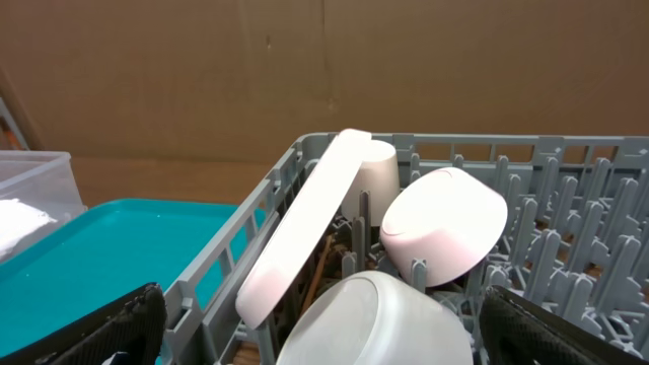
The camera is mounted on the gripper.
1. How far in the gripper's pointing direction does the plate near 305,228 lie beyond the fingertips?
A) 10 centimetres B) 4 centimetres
A
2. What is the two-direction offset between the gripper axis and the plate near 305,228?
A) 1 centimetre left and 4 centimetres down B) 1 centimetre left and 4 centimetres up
A
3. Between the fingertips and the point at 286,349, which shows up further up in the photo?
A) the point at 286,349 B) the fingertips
B
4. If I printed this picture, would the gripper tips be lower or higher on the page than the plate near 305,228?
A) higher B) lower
B
